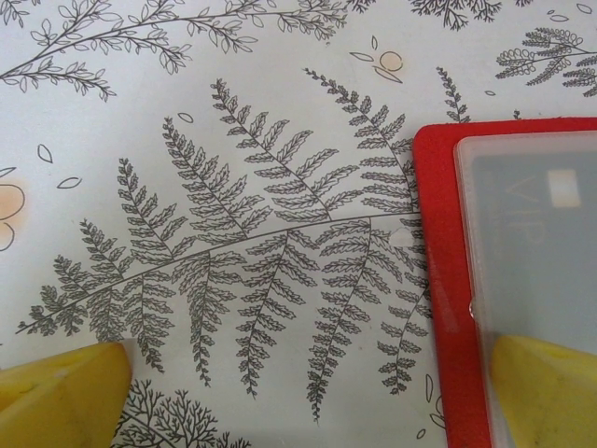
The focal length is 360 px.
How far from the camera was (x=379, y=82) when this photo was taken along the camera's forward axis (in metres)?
0.116

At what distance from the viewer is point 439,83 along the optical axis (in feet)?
0.384

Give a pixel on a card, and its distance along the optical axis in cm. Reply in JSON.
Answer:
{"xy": [536, 233], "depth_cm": 10.4}

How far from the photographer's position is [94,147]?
0.356ft

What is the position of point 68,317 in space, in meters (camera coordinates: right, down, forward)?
(-0.064, 0.026, 0.099)

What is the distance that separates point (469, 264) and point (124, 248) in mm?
98

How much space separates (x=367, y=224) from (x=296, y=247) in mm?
22

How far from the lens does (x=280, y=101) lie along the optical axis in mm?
114

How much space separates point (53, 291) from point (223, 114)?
7.0 centimetres

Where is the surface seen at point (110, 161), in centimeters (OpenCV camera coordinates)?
(-5.7, -1.9, 10.8)

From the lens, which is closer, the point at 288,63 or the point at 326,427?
the point at 326,427

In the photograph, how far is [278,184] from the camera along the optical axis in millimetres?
108

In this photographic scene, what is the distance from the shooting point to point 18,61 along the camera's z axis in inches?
4.46

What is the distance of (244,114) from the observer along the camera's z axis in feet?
0.369

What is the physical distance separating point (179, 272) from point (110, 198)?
30mm

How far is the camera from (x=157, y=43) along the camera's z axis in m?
0.116
